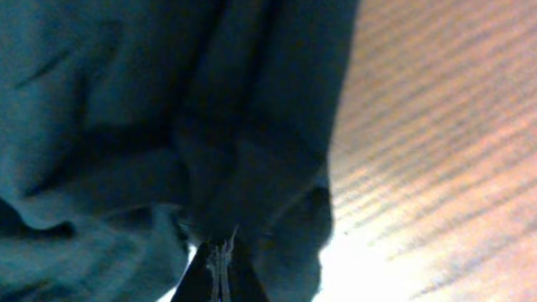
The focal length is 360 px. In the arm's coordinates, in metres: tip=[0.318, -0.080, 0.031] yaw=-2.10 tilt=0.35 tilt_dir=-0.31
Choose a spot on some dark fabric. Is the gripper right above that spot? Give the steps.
Dark fabric: at (105, 72)
Going straight down, the gripper lands at: (227, 231)
Gap right in the image ≈ -0.043 m
Gap up in the image ≈ 0.055 m
Image right, in the arm's axes = (cos(yaw), sin(yaw)) = (cos(-2.10), sin(-2.10)) = (-0.505, -0.863)
Image up, in the arm's axes = (-sin(yaw), cos(yaw)) = (0.863, -0.505)
Move = gap right · image right + gap up · image up = -0.043 · (-0.505, -0.863) + 0.055 · (0.863, -0.505) = (0.069, 0.009) m
Goal = tip + move = (0.318, -0.080) + (0.069, 0.009) = (0.387, -0.071) m
Distance to move = √(0.069² + 0.009²) = 0.070 m
Lined up (within 0.02 m)? 0.070 ≥ 0.02, so no
